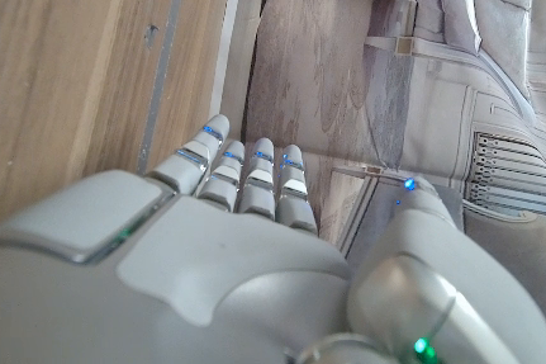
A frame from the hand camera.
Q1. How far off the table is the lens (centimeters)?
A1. 9.9 centimetres.

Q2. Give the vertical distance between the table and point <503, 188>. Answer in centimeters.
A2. 45.6 centimetres.

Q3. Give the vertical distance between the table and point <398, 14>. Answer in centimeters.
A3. 26.2 centimetres.

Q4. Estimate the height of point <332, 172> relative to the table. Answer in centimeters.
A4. 19.6 centimetres.

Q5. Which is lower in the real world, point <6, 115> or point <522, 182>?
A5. Point <6, 115>.

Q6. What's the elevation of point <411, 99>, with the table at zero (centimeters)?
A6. 29.7 centimetres.

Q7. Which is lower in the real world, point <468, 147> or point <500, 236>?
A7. Point <468, 147>.

